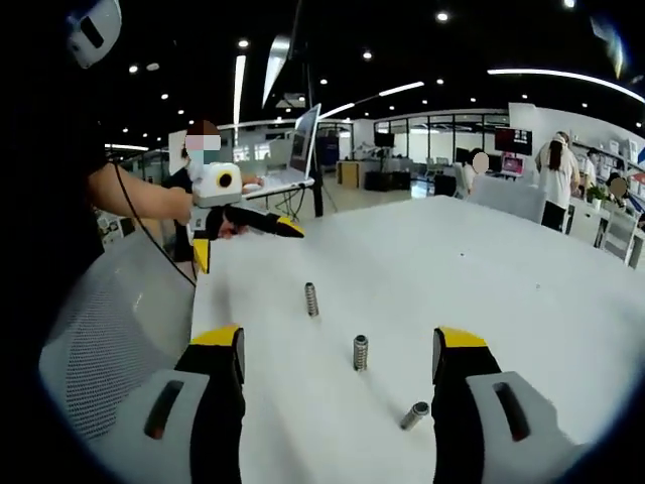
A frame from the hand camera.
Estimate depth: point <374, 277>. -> 40.7 cm
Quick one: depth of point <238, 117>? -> 481.4 cm
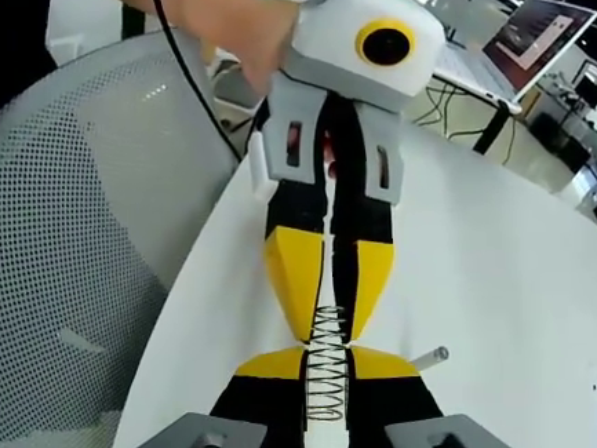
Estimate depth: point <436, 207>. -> 37.1 cm
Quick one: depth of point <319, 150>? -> 13.6 cm
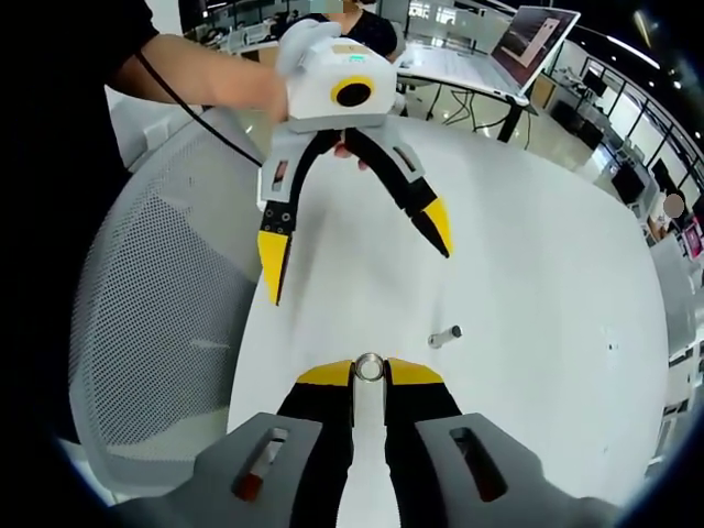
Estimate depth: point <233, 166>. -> 23.9 cm
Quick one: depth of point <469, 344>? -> 23.0 cm
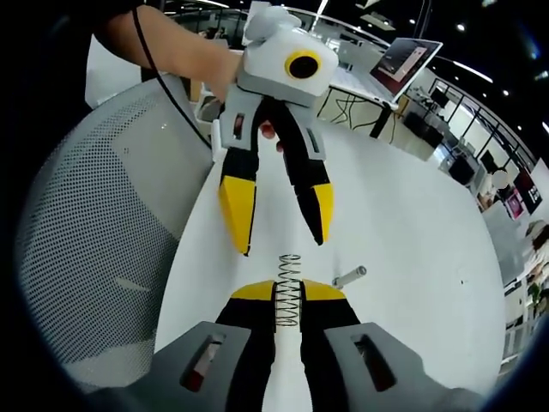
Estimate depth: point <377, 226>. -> 29.1 cm
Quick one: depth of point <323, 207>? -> 14.0 cm
